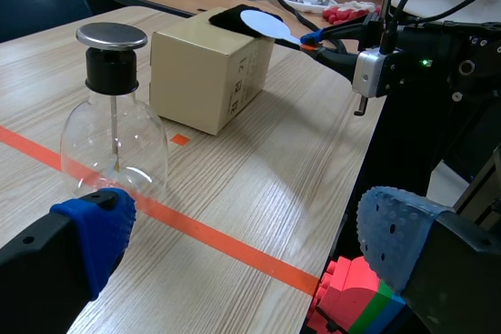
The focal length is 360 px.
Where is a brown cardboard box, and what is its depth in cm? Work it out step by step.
Location: (208, 68)
Edge pixels: (185, 124), (219, 28)
Size in the image = sqrt((219 - 185)^2 + (124 - 28)^2) = 102 px
True size ≈ 12.1 cm
Depth = focal length * true size / size in the image = 360 * 12.1 / 102 = 42.7 cm
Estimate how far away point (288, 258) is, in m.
0.32
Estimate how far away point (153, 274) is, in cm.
28.8
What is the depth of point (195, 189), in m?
0.37
